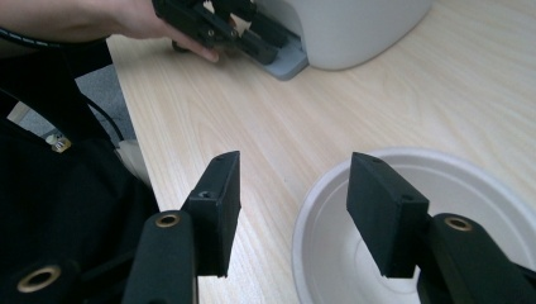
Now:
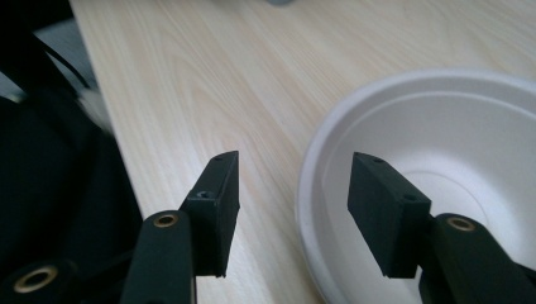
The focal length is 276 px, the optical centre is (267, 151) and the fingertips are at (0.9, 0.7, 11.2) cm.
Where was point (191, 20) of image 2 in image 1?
[213, 93]
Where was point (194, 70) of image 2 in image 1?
[214, 135]
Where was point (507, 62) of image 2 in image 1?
[463, 132]
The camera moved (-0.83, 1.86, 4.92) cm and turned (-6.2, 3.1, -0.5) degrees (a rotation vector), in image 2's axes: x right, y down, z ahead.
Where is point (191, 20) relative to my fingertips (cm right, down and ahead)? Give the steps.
Match in image 1: (213, 93)
Lens distortion: small
Without the rotation = (213, 93) rotated by (6.2, -3.1, 0.5) degrees = (196, 59)
Shift in y = 59 − 20 = 39 px
Pixels from centre = 59 − 151 = -92 px
Depth = (focal length × move down − pixels from centre × move ahead) ÷ shift = (276 × 1.86 − (-92) × 4.92) ÷ 39 = (513.36 − (-452.64)) ÷ 39 = 966 ÷ 39 = 24.8 cm
Right of the camera = (x − centre x) × depth ÷ focal length = (191 − 267) × 24.8 ÷ 276 = -6.8 cm
Down from the camera = (y − centre y) × depth ÷ focal length = (20 − 151) × 24.8 ÷ 276 = -11.8 cm
From the fingertips = (right, down, depth) − fingertips = (-6.8, -11.8, 24.8) − (0.9, 0.7, 11.2) = (-7.7, -12.5, 13.6) cm
Between the fingers? no
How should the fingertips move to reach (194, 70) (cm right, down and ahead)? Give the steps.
Match in image 1: (214, 135)
Lens distortion: small
Without the rotation = (214, 135) rotated by (6.2, -3.1, 0.5) degrees = (198, 104)
Shift in y = 104 − 70 = 34 px
Pixels from centre = 104 − 151 = -47 px
Depth = (focal length × move down − pixels from centre × move ahead) ÷ shift = (276 × 1.86 − (-47) × 4.92) ÷ 34 = (513.36 − (-231.24)) ÷ 34 = 744.6 ÷ 34 = 21.9 cm
Right of the camera = (x − centre x) × depth ÷ focal length = (194 − 267) × 21.9 ÷ 276 = -5.8 cm
Down from the camera = (y − centre y) × depth ÷ focal length = (70 − 151) × 21.9 ÷ 276 = -6.4 cm
From the fingertips = (right, down, depth) − fingertips = (-5.8, -6.4, 21.9) − (0.9, 0.7, 11.2) = (-6.7, -7.1, 10.7) cm
Between the fingers? no
